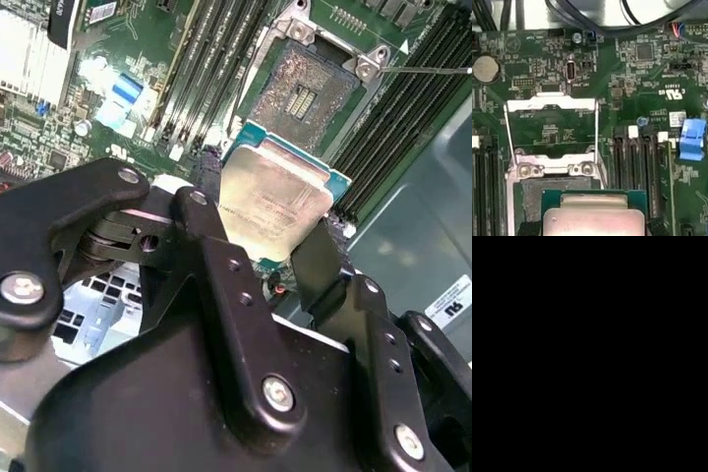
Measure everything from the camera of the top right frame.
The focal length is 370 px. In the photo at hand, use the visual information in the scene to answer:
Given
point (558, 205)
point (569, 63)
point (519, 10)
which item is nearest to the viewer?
point (558, 205)

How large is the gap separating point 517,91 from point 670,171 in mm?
131

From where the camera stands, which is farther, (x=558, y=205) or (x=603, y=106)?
(x=603, y=106)

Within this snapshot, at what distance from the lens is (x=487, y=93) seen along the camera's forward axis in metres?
0.278

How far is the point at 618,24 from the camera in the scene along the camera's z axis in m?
0.295

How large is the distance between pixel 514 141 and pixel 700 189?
144 millimetres

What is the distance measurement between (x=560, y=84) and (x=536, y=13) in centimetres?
6.5

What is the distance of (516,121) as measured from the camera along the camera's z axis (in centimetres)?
27.8

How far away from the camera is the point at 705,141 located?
0.934 feet

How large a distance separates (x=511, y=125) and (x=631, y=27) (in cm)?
11.9

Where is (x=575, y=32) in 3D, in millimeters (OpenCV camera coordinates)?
(-11, -67, 281)

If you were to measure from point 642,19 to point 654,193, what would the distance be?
0.447ft

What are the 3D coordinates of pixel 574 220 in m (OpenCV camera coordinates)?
(-0.006, 0.041, 0.150)

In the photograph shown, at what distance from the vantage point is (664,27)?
28.4 cm

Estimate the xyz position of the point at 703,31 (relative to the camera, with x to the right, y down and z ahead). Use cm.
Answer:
(8.9, -6.8, 28.5)

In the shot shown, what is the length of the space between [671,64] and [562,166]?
11.4cm

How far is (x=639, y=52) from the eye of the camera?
0.283 metres

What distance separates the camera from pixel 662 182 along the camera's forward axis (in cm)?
28.1

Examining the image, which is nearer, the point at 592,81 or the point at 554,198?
the point at 554,198

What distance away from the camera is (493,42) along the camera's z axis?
27.8cm

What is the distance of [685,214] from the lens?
0.932ft

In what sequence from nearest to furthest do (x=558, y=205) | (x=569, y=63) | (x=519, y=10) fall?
(x=558, y=205), (x=569, y=63), (x=519, y=10)
